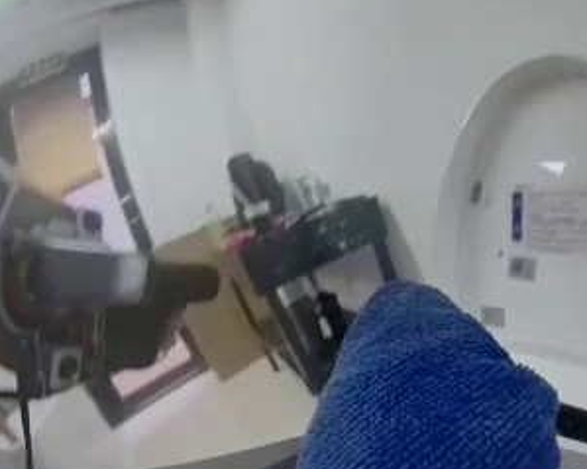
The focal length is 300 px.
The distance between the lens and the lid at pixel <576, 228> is 0.28 metres.
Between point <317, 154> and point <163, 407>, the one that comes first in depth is point <317, 154>.
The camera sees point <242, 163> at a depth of 1.62 metres.
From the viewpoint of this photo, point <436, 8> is 0.57 metres away.
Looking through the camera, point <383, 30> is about 0.75 metres away.
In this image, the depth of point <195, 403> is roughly 1.81 metres.
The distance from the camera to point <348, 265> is 1.27 metres.
